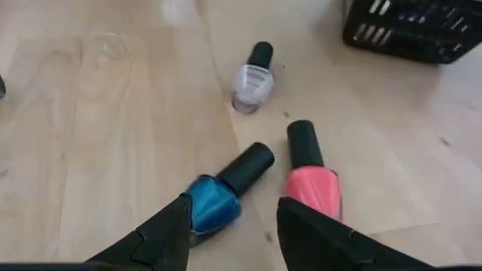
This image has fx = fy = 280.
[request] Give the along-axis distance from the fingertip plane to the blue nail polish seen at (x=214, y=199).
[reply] 1.2 cm
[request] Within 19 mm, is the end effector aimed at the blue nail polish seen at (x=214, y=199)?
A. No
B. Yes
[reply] B.
